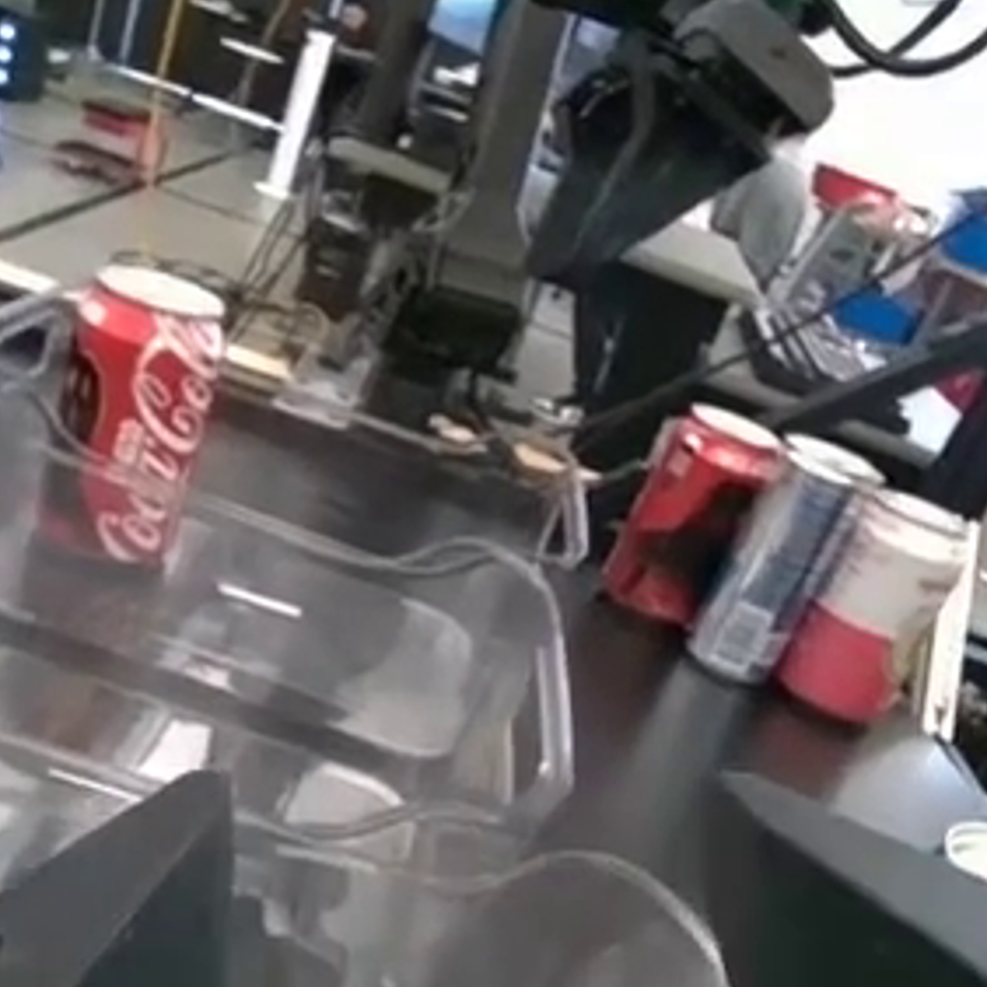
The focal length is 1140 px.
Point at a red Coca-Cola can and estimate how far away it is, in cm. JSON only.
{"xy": [715, 467], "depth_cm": 63.6}
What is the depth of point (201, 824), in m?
0.091
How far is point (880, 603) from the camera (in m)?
0.611
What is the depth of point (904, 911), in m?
0.074
